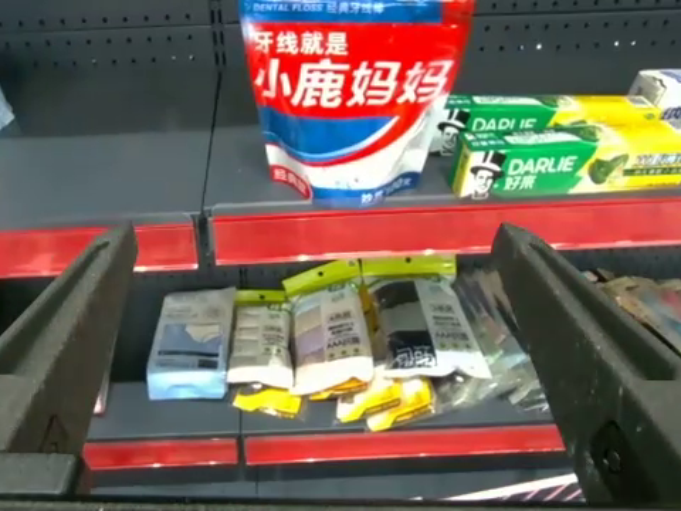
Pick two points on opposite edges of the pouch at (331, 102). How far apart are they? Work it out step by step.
Real size ≈ 13.3 cm
Edge pixels: (257, 102), (444, 102)
Size in the image = 444 - 257 = 187 px
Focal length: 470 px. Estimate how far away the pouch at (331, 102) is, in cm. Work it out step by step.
Distance = focal length * real size / size in the image = 470 * 13.3 / 187 = 33.4 cm
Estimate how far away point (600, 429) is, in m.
0.082
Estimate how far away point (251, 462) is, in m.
0.695
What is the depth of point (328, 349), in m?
0.701
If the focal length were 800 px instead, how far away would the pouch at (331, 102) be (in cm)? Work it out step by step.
Distance = focal length * real size / size in the image = 800 * 13.3 / 187 = 56.9 cm
